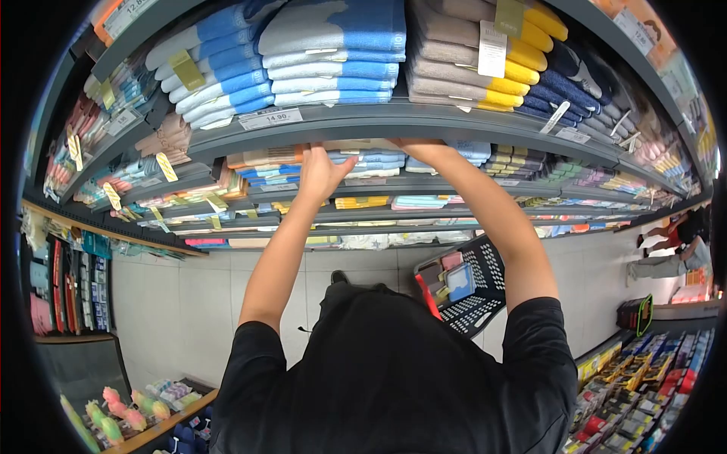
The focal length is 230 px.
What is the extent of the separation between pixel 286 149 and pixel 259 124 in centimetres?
14.5

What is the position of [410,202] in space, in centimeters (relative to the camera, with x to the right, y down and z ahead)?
(12.9, -10.1, 78.0)

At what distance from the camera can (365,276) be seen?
62.85 inches

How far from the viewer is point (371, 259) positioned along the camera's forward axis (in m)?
1.68

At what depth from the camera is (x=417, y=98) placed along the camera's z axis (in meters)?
0.31

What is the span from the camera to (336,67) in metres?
0.24

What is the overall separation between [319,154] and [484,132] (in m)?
0.36

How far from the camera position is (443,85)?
0.27 m

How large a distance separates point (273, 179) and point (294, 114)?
0.31 m

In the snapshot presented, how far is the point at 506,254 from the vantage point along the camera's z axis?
1.059 feet

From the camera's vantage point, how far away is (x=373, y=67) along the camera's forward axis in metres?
0.25

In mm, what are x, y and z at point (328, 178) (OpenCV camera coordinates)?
(-77, -94, 396)

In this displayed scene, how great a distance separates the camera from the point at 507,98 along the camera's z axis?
277 millimetres

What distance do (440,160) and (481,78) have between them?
16.8 cm

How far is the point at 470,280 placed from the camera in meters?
1.41

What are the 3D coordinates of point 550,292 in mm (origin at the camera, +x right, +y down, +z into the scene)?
(248, 83, 247)
